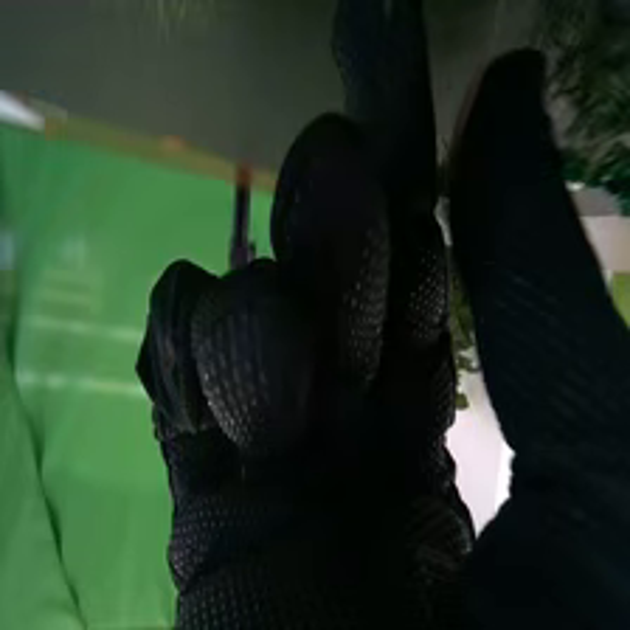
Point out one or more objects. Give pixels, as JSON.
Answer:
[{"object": "green sprig", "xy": [465, 344]}]

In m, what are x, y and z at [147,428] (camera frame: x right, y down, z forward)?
(-0.601, 0.231, 1.114)

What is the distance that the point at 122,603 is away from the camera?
112.9 centimetres

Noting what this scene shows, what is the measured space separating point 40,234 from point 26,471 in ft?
1.455

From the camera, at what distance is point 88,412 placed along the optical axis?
1090 millimetres

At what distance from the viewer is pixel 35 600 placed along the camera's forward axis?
1.029 meters

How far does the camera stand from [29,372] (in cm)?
110.6

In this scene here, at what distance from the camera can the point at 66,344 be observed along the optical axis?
3.672 feet

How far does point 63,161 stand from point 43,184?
7.9 cm

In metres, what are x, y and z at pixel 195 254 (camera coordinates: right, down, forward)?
(-0.445, -0.118, 1.150)

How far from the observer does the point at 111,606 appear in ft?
3.664

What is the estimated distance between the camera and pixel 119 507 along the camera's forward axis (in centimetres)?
110.3

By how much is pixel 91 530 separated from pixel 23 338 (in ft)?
1.462

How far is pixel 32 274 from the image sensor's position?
3.575 feet

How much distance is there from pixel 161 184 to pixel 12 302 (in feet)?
1.817
